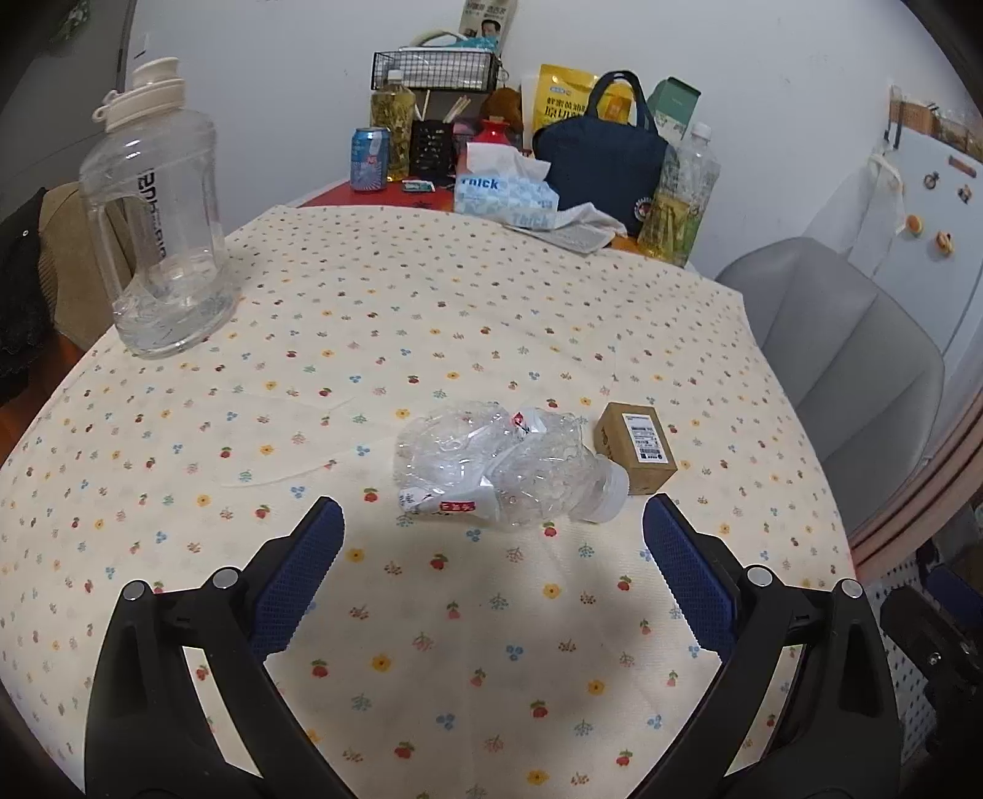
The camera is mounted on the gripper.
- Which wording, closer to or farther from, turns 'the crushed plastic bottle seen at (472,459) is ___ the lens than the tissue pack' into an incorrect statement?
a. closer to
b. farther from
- b. farther from
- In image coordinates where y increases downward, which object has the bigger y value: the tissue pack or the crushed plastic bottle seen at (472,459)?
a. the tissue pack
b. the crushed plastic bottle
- b. the crushed plastic bottle
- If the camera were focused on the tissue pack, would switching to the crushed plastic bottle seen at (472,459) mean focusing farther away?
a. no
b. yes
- a. no
